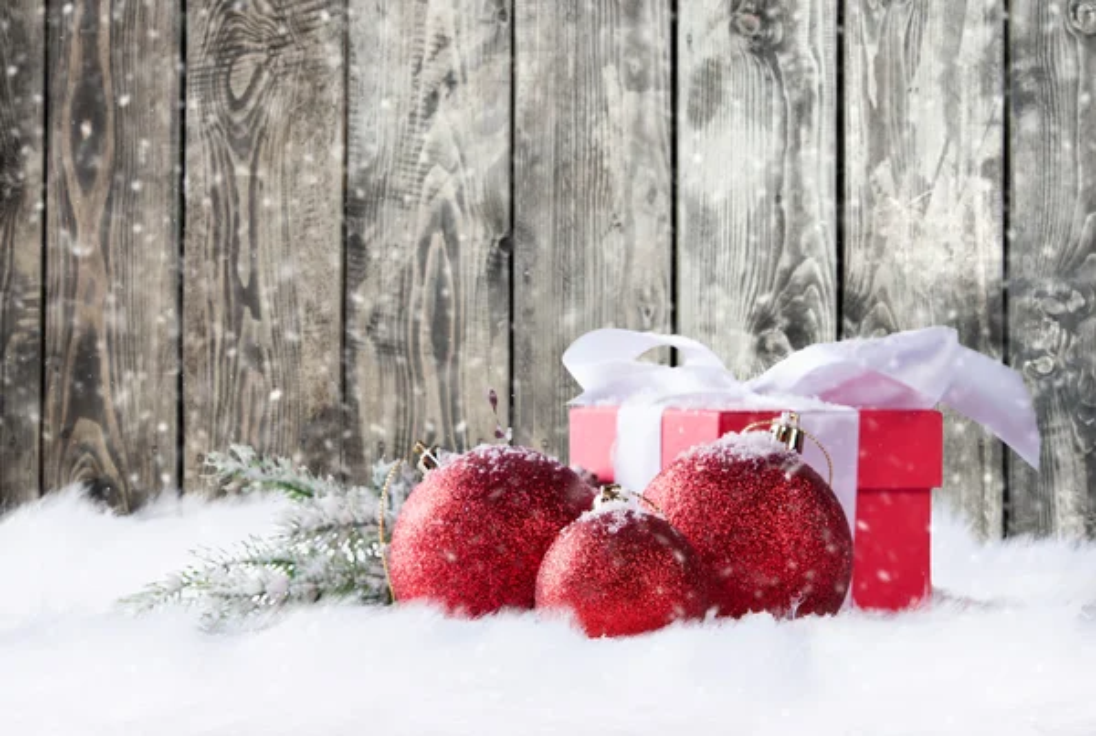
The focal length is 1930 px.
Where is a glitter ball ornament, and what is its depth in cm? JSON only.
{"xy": [483, 528], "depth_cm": 71.5}
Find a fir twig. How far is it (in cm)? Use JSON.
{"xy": [295, 552], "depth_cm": 76.8}
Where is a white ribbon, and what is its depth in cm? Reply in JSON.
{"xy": [797, 386], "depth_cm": 78.8}
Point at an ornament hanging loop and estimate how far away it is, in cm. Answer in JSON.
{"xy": [386, 494], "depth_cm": 77.5}
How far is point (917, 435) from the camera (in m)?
0.78
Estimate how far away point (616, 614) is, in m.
0.67
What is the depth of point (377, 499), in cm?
80.5
